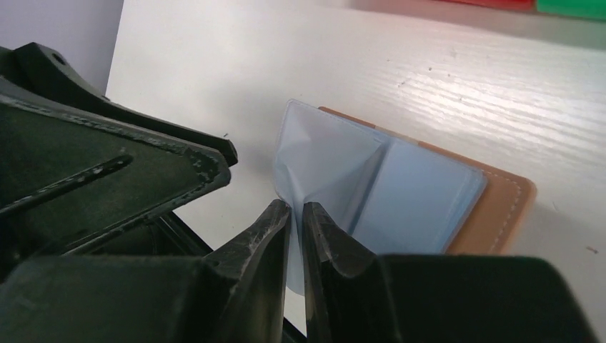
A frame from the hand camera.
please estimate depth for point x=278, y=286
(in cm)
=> about 10.2 cm
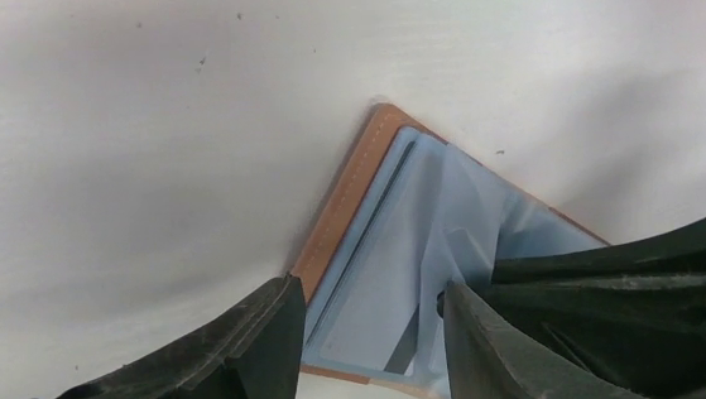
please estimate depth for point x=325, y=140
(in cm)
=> about 19.0 cm
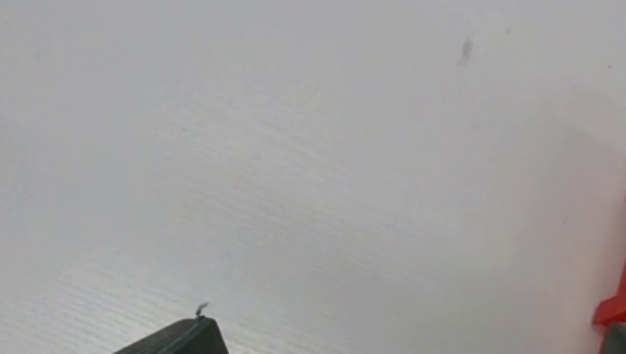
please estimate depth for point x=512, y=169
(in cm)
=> about 40.6 cm
